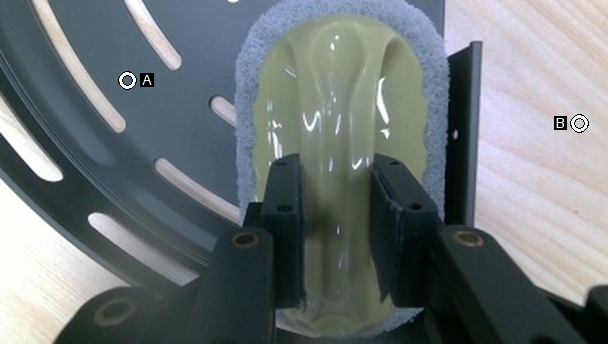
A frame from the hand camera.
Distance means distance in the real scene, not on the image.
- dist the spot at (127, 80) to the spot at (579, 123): 20.7 cm.
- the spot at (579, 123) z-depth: 15.7 cm.
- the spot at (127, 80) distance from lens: 16.4 cm.
